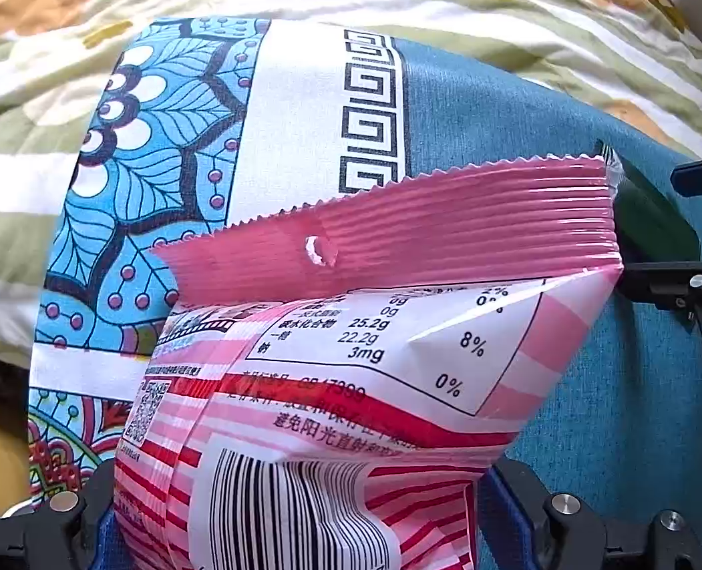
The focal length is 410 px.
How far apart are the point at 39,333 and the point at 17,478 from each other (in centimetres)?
46.3

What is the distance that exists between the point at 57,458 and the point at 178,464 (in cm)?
7.9

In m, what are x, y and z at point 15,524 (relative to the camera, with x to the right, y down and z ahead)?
(-0.072, 0.051, 0.054)

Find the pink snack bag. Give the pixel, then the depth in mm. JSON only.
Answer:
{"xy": [357, 437], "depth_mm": 61}

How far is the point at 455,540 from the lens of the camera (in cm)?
7.2

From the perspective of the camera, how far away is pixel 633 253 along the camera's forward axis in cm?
15.7

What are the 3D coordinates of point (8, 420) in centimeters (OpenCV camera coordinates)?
(-56.0, 21.5, 47.4)

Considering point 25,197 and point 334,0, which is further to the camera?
point 334,0

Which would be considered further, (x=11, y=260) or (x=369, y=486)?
(x=11, y=260)

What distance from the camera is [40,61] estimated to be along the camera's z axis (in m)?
0.339

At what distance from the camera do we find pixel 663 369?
0.152 m

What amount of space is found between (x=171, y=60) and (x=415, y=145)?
0.111 metres

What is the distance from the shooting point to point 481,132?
16.3cm

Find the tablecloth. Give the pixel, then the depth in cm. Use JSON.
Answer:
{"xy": [651, 437], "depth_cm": 14.2}

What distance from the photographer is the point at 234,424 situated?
0.065 m

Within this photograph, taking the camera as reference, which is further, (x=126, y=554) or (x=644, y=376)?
(x=644, y=376)

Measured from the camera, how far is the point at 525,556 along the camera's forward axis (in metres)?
0.065

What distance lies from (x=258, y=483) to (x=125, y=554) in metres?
0.050

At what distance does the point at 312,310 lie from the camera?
80 millimetres
